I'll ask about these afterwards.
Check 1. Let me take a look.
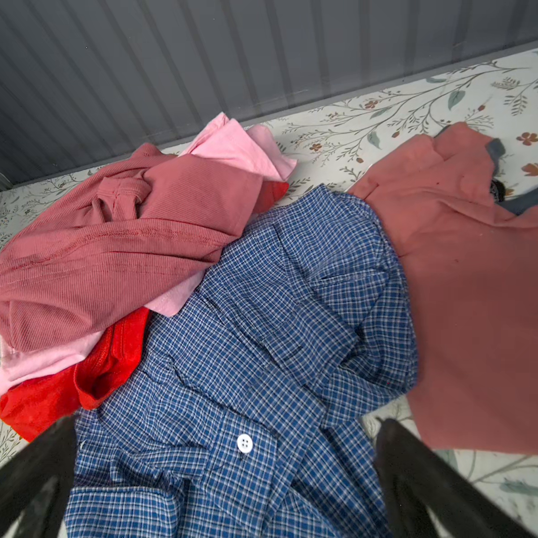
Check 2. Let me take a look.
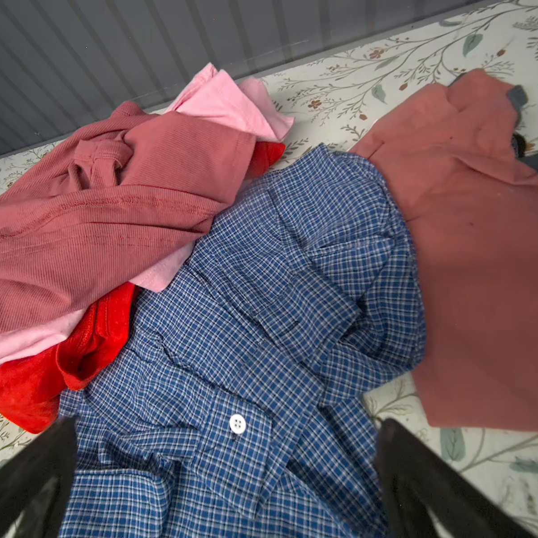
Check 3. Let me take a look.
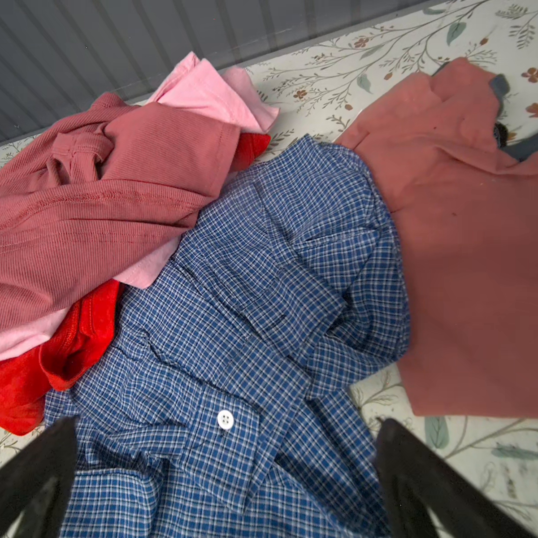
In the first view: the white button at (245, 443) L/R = right
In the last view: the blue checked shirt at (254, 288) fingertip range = 0.168 meters
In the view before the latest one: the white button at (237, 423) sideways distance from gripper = right by 0.009 meters
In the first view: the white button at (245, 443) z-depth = 0.234 meters
